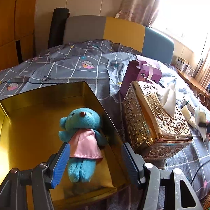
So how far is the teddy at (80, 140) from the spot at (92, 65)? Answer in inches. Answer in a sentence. I'd say 17.3 inches.
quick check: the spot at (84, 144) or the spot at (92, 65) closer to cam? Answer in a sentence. That would be the spot at (84, 144).
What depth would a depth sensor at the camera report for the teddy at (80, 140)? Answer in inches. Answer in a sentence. That's 6.6 inches.
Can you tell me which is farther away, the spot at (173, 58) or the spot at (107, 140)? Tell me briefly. Farther: the spot at (173, 58)
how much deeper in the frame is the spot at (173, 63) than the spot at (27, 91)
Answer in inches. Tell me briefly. 38.2 inches.
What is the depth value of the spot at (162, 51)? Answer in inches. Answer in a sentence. The spot at (162, 51) sits about 35.0 inches away.
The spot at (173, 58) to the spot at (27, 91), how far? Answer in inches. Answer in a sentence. My estimate is 64.3 inches.
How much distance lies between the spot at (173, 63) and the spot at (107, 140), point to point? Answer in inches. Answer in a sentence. I'd say 61.2 inches.
